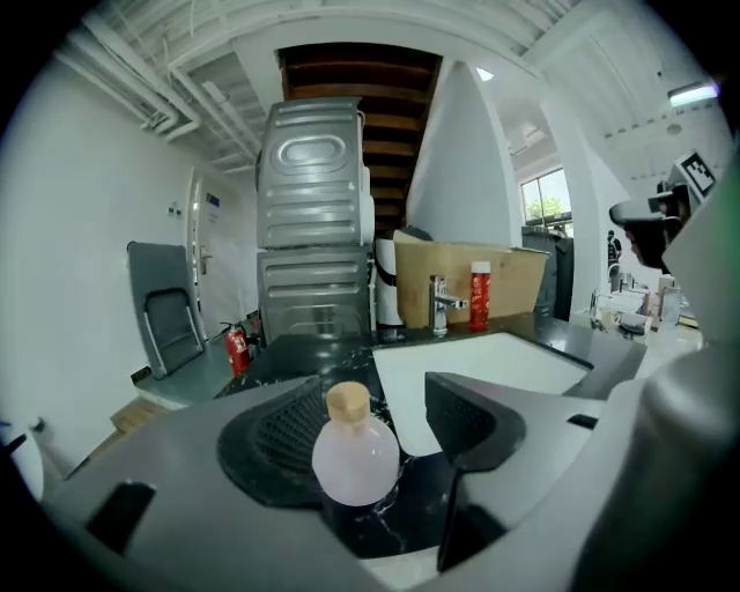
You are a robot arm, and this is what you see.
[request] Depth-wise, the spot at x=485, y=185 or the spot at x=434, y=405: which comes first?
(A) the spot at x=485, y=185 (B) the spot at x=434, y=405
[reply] B
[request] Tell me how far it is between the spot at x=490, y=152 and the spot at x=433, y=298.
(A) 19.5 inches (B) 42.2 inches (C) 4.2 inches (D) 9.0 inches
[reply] B
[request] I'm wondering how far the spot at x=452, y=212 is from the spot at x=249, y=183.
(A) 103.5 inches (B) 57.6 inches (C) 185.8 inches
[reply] A
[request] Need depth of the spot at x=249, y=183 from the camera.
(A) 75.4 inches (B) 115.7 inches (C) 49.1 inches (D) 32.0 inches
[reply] A
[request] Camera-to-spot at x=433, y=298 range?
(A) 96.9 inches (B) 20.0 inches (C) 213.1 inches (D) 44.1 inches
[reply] B
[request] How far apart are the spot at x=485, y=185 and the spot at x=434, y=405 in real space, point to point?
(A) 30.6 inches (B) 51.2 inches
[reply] B
